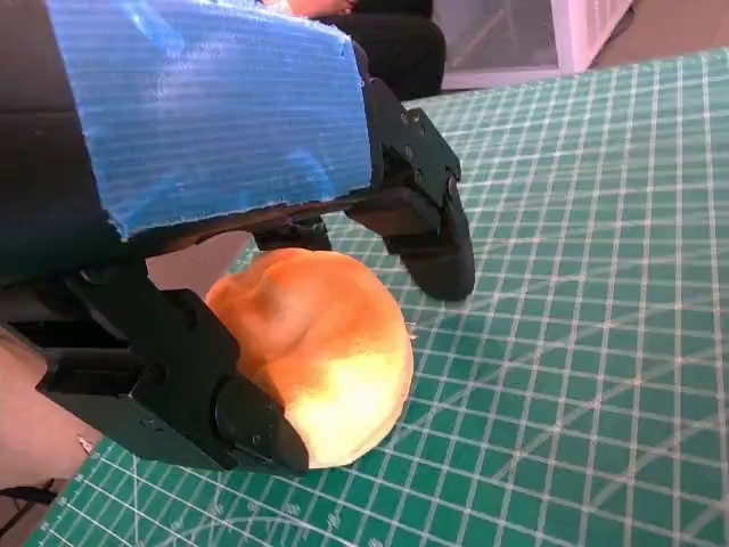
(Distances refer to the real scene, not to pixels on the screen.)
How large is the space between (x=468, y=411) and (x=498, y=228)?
89mm

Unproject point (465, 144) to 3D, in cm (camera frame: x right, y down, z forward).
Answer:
(5.9, -7.6, 25.7)

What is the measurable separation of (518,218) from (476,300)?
49mm

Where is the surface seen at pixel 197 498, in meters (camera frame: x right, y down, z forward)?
(-0.061, 0.082, 0.163)

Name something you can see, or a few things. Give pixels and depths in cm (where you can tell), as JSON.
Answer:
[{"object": "green counter", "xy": [592, 342], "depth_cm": 14.7}, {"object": "golden bread roll", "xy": [318, 353]}]

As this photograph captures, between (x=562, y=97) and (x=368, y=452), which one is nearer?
(x=368, y=452)

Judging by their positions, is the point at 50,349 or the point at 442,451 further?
the point at 442,451

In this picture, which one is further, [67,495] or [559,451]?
[67,495]

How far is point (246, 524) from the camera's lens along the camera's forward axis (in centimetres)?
14.9

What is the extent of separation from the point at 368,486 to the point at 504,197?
14.2 cm

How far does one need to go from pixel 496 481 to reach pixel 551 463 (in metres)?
0.02

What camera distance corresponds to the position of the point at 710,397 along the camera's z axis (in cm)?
12.4

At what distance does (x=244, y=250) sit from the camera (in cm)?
26.8

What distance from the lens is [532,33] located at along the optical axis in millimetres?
1362

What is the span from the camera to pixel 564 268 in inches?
6.78

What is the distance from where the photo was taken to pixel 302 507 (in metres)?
0.15

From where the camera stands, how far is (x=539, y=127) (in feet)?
0.79

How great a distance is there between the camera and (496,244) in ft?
0.64
